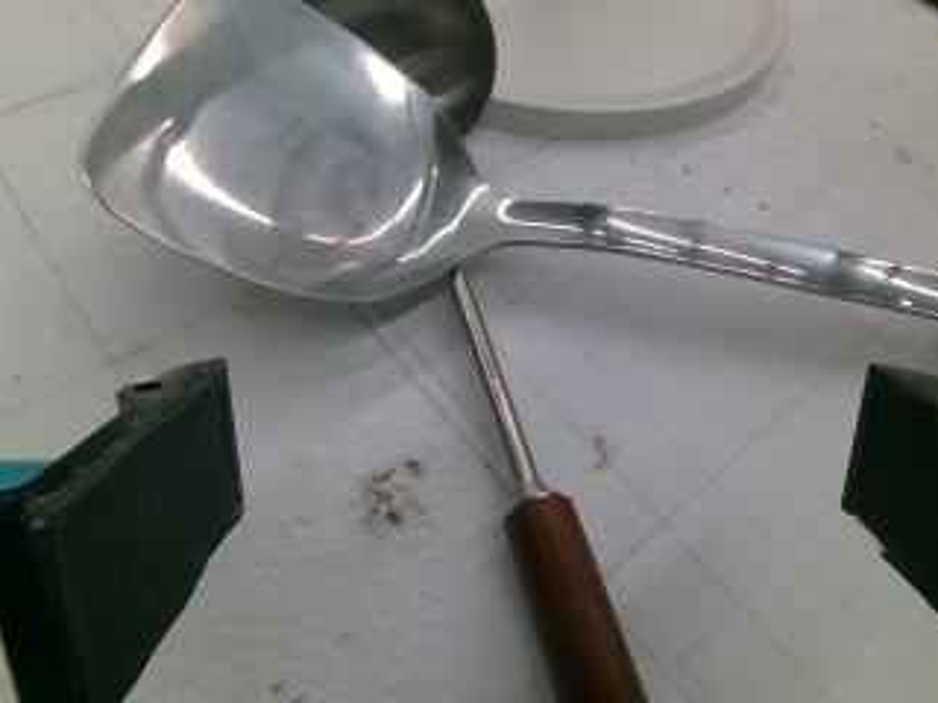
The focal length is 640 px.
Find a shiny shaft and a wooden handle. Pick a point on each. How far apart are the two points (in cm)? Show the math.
Shiny shaft: at (532, 484), depth ≈ 15.4 cm
Wooden handle: at (584, 645), depth ≈ 12.8 cm
Gap in the image plane ≈ 2.9 cm
Depth gap = 15.4 - 12.8 = 2.6 cm
Total distance = √(gap in the image plane² + depth gap²) = √(2.9² + 2.6²) = 3.9 cm
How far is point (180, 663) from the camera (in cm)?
13.5
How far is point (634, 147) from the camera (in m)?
0.241
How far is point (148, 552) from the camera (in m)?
0.070
